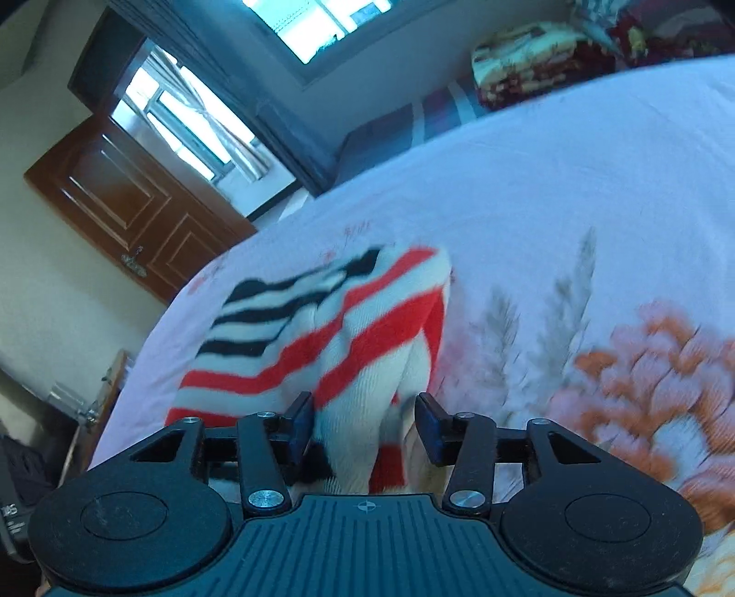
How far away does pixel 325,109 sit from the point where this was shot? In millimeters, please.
1561
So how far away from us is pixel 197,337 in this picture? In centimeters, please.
44.6
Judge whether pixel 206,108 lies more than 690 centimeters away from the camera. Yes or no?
no
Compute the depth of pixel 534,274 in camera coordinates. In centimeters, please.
18.6
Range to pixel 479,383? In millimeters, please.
168
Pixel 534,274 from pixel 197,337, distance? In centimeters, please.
43.3
